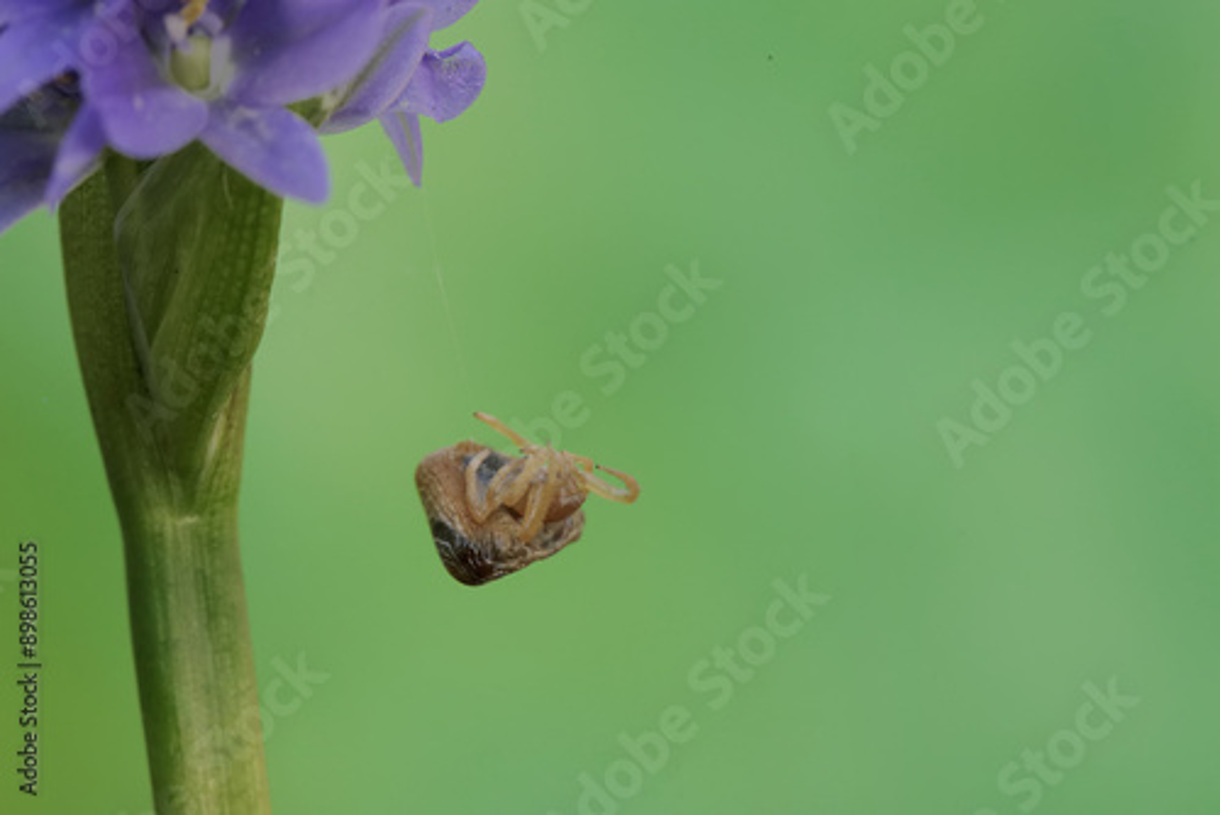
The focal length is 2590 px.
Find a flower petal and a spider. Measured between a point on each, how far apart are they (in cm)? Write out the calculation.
Flower petal: at (269, 150), depth ≈ 9.9 cm
Spider: at (508, 503), depth ≈ 13.6 cm
Gap in the image plane ≈ 1.7 cm
Depth gap = 13.6 - 9.9 = 3.7 cm
Total distance = sqrt(gap in the image plane^2 + depth gap^2) = sqrt(1.7^2 + 3.7^2) = 4.1 cm
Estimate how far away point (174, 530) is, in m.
0.114
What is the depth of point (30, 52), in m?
0.100
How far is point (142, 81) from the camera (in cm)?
10.2
